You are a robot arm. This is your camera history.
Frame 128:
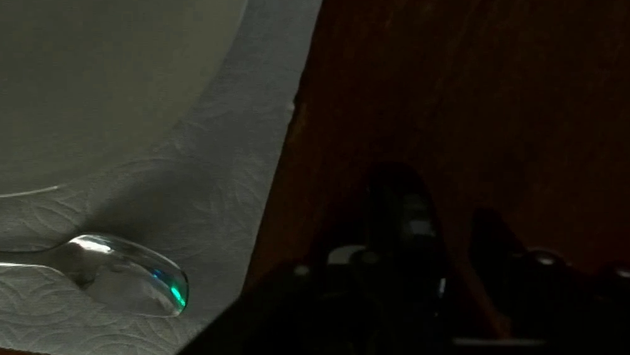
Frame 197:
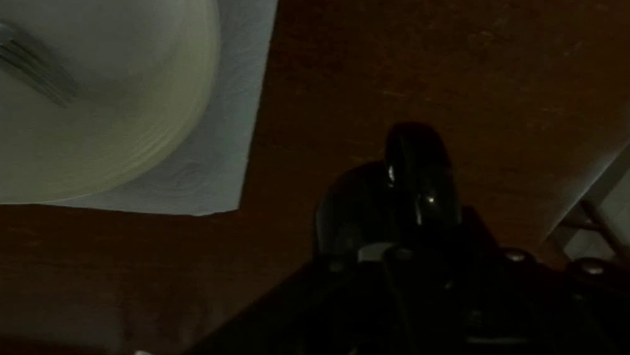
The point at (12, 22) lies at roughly 24.0 cm from the camera.
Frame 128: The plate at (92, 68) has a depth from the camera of 18.3 cm.
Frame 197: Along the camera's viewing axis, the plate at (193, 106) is 25.8 cm out.
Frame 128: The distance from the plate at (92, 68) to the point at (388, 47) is 11.8 cm.
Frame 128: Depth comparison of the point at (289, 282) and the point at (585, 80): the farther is the point at (585, 80).
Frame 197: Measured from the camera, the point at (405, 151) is 16.1 cm away.
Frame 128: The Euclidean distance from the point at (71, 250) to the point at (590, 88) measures 25.4 cm.
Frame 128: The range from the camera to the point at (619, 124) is 21.8 cm.
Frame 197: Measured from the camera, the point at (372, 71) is 29.7 cm away.
